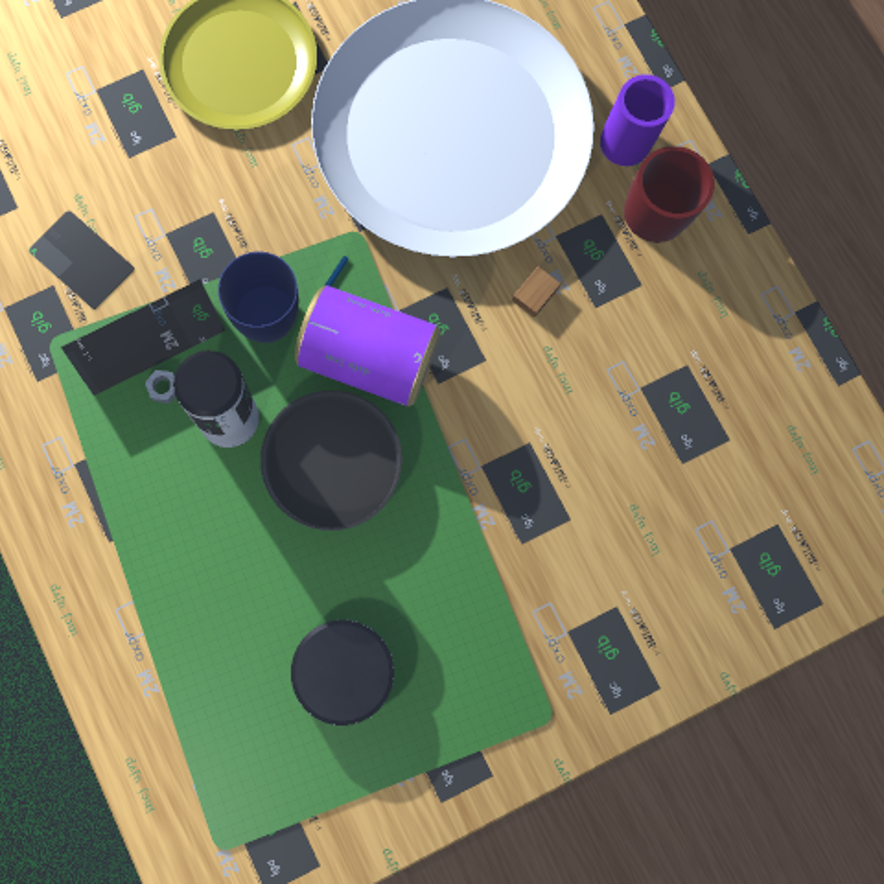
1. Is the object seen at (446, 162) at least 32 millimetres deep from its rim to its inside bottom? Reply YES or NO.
NO
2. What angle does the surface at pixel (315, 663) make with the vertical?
90 degrees
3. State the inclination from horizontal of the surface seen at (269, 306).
0 degrees
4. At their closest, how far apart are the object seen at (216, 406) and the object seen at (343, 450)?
13 millimetres
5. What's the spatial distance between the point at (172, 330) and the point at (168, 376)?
41 millimetres
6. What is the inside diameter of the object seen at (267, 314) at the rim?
64 millimetres
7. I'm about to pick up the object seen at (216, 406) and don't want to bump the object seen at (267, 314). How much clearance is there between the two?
41 millimetres
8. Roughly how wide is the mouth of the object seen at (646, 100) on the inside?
39 millimetres
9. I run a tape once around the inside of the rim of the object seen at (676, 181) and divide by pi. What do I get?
59 millimetres
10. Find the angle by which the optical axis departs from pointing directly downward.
12 degrees
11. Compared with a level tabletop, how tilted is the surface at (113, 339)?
61 degrees
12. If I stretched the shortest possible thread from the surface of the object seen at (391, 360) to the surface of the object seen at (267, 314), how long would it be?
12 millimetres
